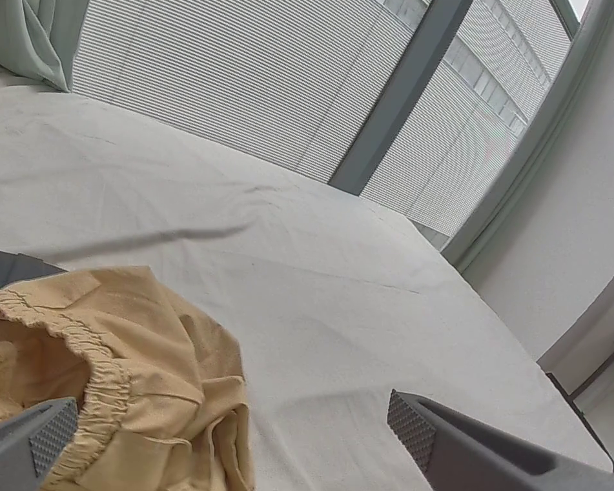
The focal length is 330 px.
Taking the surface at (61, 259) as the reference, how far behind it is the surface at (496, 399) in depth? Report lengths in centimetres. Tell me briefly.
by 37.0 centimeters
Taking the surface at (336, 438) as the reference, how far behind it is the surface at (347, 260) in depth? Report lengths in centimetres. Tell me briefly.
by 47.5 centimeters
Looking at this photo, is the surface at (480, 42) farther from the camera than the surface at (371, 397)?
yes
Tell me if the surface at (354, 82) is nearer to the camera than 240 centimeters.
yes
